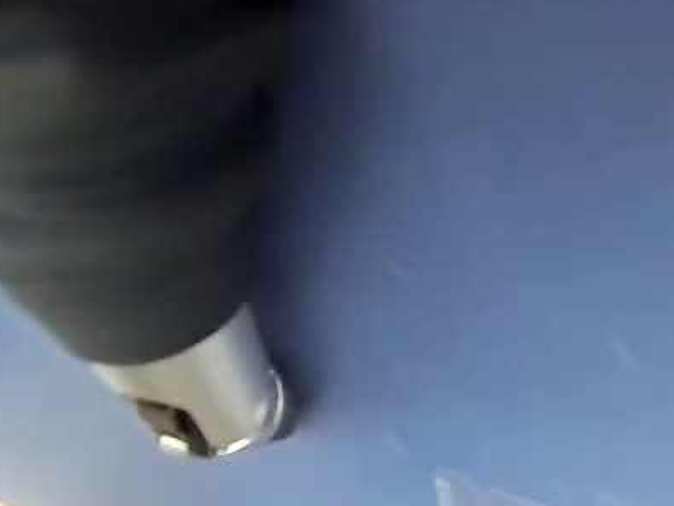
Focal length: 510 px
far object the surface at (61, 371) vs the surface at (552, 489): surface at (61, 371)
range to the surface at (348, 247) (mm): 77
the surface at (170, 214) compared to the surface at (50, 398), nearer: surface at (170, 214)
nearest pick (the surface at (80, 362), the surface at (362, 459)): surface at (362, 459)
